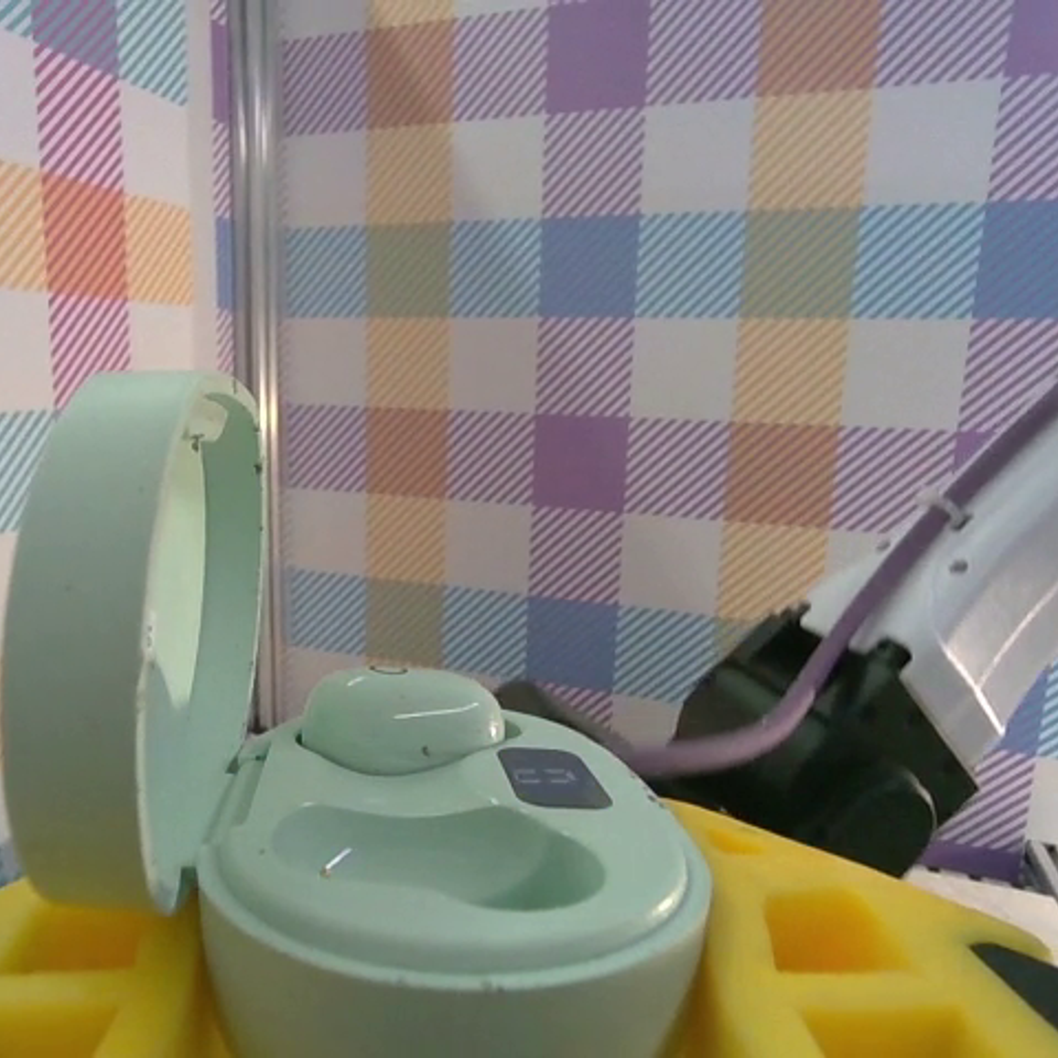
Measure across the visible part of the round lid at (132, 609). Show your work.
Real size ≈ 3.8 cm
Opposite edges: (103, 905), (156, 372)
Apparent size = sqrt((156 - 103)^2 + (905 - 372)^2) = 536 px
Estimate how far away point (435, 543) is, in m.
0.88
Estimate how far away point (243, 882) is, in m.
0.06
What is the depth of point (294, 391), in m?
0.90
